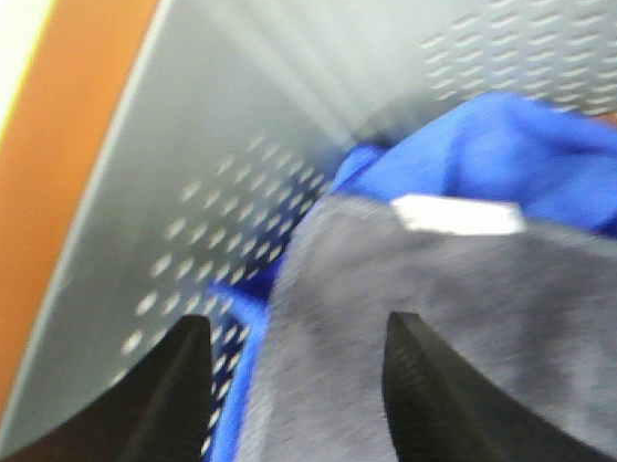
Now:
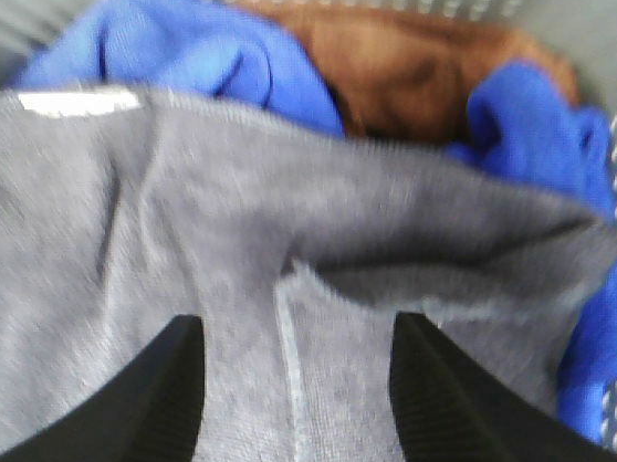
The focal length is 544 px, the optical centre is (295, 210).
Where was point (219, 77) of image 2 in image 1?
[615, 214]
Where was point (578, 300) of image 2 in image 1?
out of view
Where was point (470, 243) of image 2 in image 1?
out of view
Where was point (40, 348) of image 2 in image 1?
out of view
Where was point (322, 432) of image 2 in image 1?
out of view
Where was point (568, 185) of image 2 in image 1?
out of view
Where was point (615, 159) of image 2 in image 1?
out of view
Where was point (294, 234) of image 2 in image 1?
out of view
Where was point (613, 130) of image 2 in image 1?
out of view
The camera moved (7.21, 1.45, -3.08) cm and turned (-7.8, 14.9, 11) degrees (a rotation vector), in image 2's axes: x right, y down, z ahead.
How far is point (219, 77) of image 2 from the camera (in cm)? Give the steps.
Same point in image 1: (615, 214)
Lens distortion: small
With the camera's turn undone = (615, 214) rotated by (7.8, -14.9, -11) degrees = (439, 100)
Disparity in x = 439 − 219 = 220 px
Pixels from centre = 439 − 295 = 144 px
Depth = (focal length × move right − pixels from centre × move ahead) / disparity = (544 × 7.21 − 144 × (-3.08)) / 220 = (3922.24 − (-443.52)) / 220 = 4365.76 / 220 = 19.8 cm
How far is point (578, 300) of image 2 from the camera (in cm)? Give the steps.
Same point in image 1: out of view, so can't triangulate
Depth by eye ≈ 15.3 cm
